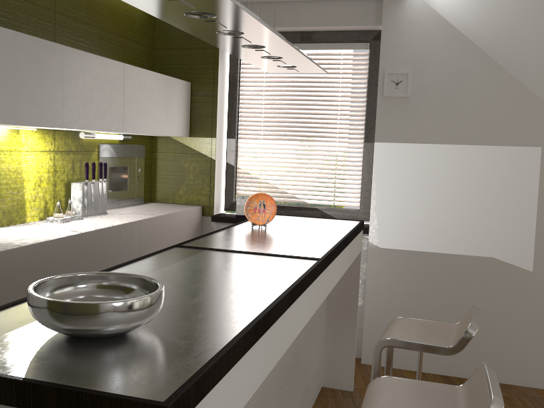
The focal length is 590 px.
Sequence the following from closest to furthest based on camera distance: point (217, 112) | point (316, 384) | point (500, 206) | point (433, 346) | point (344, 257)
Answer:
1. point (433, 346)
2. point (344, 257)
3. point (316, 384)
4. point (500, 206)
5. point (217, 112)

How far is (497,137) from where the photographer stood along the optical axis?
406cm

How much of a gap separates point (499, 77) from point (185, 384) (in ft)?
11.8

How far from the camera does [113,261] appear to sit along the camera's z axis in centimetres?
345

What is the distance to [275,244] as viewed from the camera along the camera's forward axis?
108 inches

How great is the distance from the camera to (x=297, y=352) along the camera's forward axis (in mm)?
3082

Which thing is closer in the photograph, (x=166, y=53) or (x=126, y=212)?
(x=126, y=212)

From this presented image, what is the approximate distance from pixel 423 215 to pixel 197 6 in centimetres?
286

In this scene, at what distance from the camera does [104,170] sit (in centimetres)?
388

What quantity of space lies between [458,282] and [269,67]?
2.15 m

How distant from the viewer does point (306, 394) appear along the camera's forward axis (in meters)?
3.43

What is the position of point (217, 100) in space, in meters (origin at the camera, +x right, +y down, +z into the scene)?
(-0.43, -0.81, 4.68)

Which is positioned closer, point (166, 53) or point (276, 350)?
point (276, 350)

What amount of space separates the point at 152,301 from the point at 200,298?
0.40 m

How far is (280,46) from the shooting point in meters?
2.42

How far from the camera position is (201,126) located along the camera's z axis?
472 cm

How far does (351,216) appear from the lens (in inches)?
182

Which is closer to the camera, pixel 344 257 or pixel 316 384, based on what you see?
pixel 344 257

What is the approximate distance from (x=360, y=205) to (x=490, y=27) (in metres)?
1.54

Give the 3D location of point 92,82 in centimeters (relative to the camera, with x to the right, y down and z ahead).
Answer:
(-102, -69, 335)

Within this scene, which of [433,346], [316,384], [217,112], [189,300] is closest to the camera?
[189,300]

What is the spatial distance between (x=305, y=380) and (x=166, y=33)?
2924mm

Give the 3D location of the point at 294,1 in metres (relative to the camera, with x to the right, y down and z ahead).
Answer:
(0.17, -1.52, 4.46)
